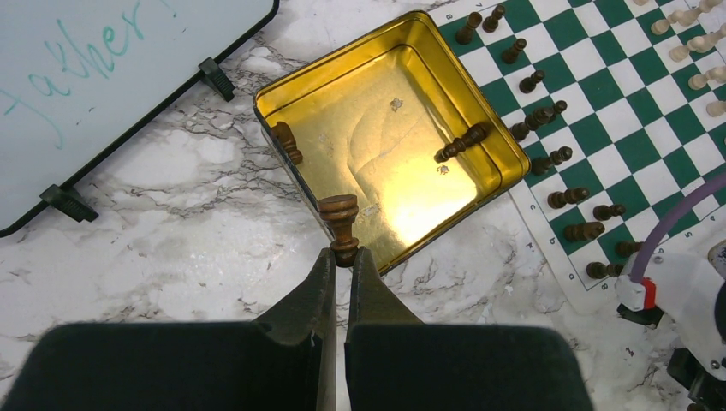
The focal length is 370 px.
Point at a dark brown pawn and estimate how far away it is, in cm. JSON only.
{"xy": [510, 55], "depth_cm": 37.0}
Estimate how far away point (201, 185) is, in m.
0.319
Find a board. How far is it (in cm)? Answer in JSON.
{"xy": [644, 136], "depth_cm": 38.6}
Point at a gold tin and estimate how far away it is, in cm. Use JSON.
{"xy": [374, 106], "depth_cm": 34.9}
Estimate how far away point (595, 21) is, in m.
0.402
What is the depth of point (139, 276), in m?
0.300
